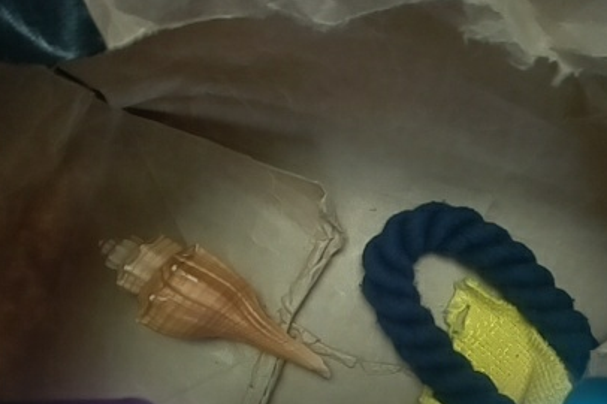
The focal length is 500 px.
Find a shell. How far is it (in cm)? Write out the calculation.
Pixel: (205, 298)
Endpoints: (208, 339), (227, 266)
Apparent size = sqrt((227 - 208)^2 + (339 - 266)^2) = 75 px
Real size: about 2.6 cm
Distance from the camera = focal length * real size / apparent size = 500 * 2.6 / 75 = 17.3 cm
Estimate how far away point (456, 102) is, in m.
0.165
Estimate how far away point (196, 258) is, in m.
0.166
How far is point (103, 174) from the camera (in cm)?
18.6
